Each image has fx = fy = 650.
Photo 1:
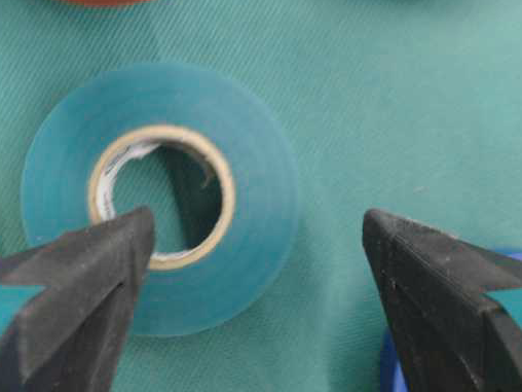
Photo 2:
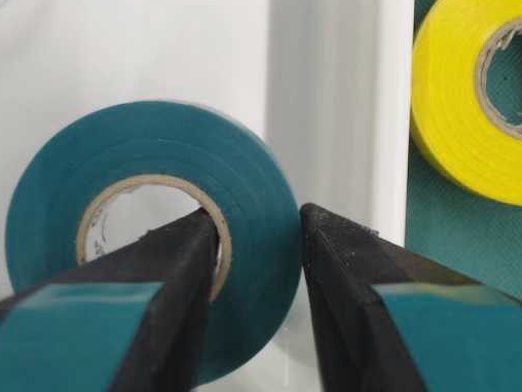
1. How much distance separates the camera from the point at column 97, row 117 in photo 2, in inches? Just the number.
5.1
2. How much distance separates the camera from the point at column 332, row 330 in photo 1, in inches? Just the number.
7.2
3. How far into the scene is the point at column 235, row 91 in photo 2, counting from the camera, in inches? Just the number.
8.2
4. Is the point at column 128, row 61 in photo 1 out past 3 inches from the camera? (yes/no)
yes
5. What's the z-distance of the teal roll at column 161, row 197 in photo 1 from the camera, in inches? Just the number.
7.1
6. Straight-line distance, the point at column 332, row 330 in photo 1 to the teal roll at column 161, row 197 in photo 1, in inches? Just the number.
2.4
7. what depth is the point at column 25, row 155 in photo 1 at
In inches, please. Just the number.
7.1
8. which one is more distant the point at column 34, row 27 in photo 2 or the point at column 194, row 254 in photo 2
point at column 34, row 27 in photo 2
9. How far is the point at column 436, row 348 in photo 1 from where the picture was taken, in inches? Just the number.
5.2
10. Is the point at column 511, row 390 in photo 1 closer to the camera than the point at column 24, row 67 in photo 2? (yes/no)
yes
